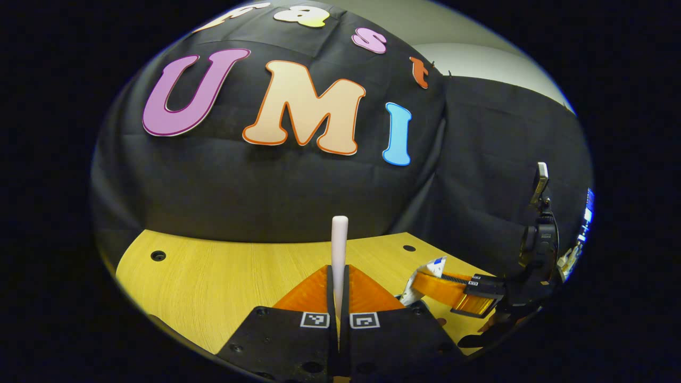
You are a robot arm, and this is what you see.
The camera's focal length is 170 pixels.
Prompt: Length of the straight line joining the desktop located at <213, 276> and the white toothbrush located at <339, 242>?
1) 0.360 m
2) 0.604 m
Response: 1

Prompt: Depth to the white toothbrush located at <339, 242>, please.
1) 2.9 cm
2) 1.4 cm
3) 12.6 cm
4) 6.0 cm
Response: 3

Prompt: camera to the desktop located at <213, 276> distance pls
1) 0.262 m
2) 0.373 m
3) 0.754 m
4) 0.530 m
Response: 1

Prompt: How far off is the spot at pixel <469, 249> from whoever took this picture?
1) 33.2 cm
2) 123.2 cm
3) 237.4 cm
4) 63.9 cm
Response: 4

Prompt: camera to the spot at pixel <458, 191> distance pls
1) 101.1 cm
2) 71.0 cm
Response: 2

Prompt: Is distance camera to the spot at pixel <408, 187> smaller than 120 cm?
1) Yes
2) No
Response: 1

